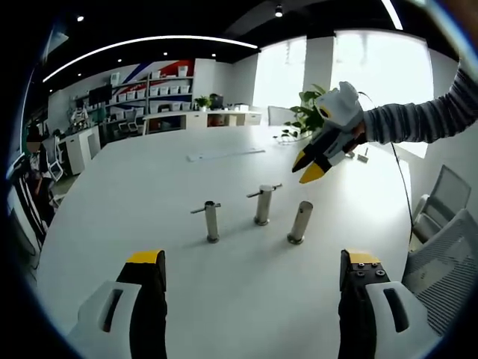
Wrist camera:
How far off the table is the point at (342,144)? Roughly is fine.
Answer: About 14 cm.
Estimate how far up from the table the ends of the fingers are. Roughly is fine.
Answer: About 7 cm.
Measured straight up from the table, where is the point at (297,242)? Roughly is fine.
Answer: About 0 cm.
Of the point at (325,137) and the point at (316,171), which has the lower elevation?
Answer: The point at (316,171).
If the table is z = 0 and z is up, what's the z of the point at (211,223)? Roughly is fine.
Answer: About 4 cm.
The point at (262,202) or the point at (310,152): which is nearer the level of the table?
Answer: The point at (262,202).
